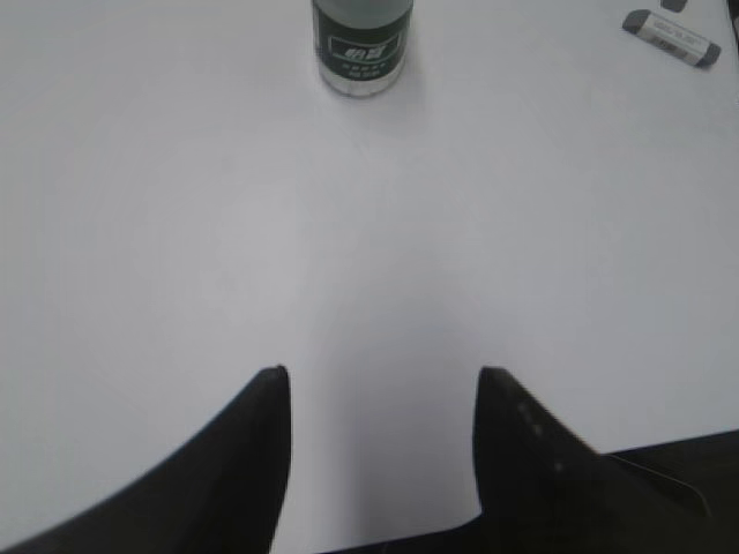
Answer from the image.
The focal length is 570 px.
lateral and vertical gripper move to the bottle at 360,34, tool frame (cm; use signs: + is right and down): -1, -8
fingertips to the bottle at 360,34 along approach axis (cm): 24
